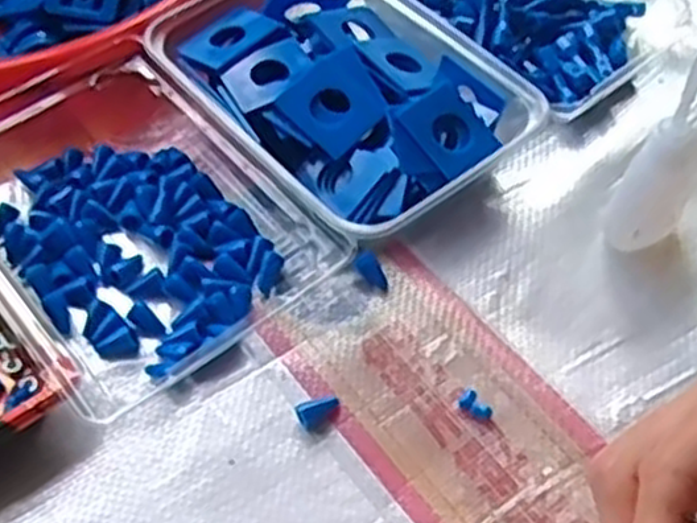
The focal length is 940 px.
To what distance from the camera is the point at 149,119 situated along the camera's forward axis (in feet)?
1.508

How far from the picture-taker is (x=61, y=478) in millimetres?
352

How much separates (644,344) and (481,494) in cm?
9.4

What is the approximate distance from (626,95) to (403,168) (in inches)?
5.44

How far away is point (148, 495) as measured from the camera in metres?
0.342

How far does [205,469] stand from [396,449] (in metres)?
0.071

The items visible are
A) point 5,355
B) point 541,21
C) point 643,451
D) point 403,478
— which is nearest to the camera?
point 643,451

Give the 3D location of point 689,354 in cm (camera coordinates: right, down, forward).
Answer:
(13.3, 3.6, 36.3)

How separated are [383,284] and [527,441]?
0.091 metres

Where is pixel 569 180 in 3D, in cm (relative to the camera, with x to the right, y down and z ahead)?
(10.0, -3.7, 42.2)

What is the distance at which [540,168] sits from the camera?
1.411ft

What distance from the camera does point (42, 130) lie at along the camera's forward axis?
0.455m

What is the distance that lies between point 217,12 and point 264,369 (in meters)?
0.183

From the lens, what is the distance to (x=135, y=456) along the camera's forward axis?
0.353m

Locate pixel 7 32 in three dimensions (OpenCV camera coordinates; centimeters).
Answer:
(-17.7, -11.9, 49.6)

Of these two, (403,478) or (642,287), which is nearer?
(403,478)

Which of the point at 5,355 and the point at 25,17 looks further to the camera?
the point at 25,17

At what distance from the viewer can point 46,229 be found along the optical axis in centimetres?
41.0

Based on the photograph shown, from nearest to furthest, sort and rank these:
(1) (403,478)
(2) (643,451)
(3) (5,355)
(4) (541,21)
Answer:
(2) (643,451), (1) (403,478), (3) (5,355), (4) (541,21)

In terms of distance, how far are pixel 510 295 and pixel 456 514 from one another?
0.098 meters

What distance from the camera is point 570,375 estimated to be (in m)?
0.361

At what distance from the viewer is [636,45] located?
18.68 inches
